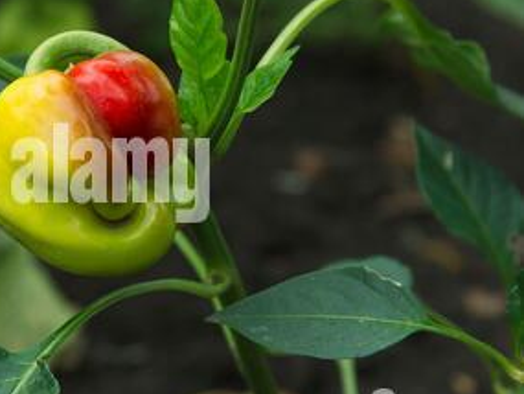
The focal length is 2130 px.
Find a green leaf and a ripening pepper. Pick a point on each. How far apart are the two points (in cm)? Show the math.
Green leaf: pixel (330, 313), depth ≈ 72.5 cm
Ripening pepper: pixel (83, 118), depth ≈ 68.5 cm
Difference across the image ≈ 10.6 cm
Depth difference = 72.5 - 68.5 = 4.0 cm
Distance = sqrt(difference across the image^2 + depth difference^2) = sqrt(10.6^2 + 4.0^2) = 11.3 cm
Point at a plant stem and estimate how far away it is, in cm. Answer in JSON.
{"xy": [239, 345], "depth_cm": 79.4}
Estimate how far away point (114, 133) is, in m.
0.700
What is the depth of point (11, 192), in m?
0.695
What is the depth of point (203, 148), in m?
0.724
